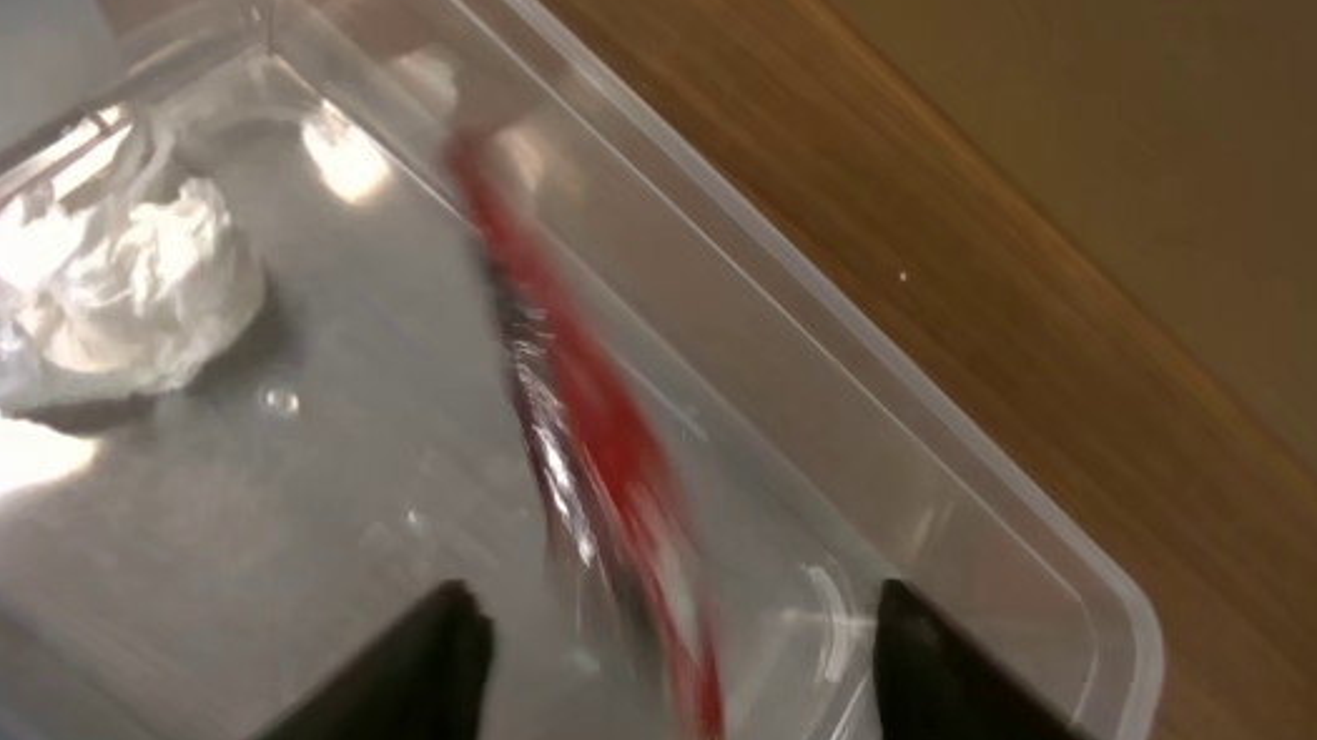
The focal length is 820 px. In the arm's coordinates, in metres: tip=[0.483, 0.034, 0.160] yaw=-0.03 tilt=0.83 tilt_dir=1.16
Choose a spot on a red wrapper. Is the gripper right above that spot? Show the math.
Red wrapper: at (593, 445)
Going straight down, the gripper lands at: (465, 596)
Offset right in the picture ≈ 0.037 m
Offset up in the picture ≈ 0.048 m
Picture right, in the arm's axes = (cos(yaw), sin(yaw)) = (cos(-0.03), sin(-0.03)) = (1.000, -0.030)
Picture up, in the arm's axes = (-sin(yaw), cos(yaw)) = (0.030, 1.000)
Move = offset right * picture right + offset up * picture up = 0.037 * (1.000, -0.030) + 0.048 * (0.030, 1.000) = (0.038, 0.047) m
New position = tip + move = (0.483, 0.034) + (0.038, 0.047) = (0.521, 0.081) m
Length of the move = sqrt(0.038^2 + 0.047^2) = 0.060 m
Lined up (within 0.02 m)? 0.060 >= 0.02, so no
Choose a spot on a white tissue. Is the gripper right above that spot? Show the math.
White tissue: at (116, 294)
Going straight down, the gripper lands at: (465, 596)
Offset right in the picture ≈ -0.093 m
Offset up in the picture ≈ 0.067 m
Picture right, in the arm's axes = (cos(yaw), sin(yaw)) = (cos(-0.03), sin(-0.03)) = (1.000, -0.030)
Picture up, in the arm's axes = (-sin(yaw), cos(yaw)) = (0.030, 1.000)
Move = offset right * picture right + offset up * picture up = -0.093 * (1.000, -0.030) + 0.067 * (0.030, 1.000) = (-0.091, 0.070) m
New position = tip + move = (0.483, 0.034) + (-0.091, 0.070) = (0.392, 0.104) m
Length of the move = sqrt((-0.091)^2 + 0.070^2) = 0.115 m
Lined up (within 0.02 m)? 0.115 >= 0.02, so no
